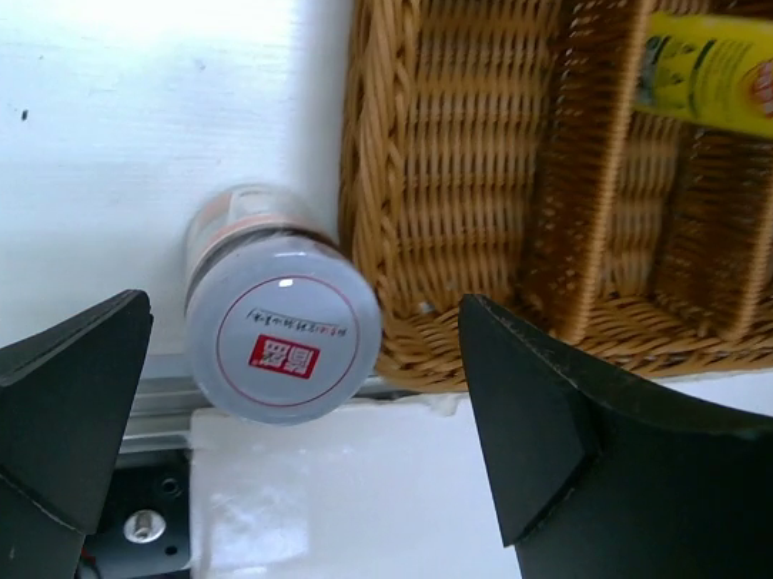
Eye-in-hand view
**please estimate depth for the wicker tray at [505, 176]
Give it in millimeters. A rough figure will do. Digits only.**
269

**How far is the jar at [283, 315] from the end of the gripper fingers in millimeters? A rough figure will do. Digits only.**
19

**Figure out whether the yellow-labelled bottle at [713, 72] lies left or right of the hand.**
right

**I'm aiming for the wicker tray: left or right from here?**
right

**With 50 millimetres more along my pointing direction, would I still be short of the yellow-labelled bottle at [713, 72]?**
yes

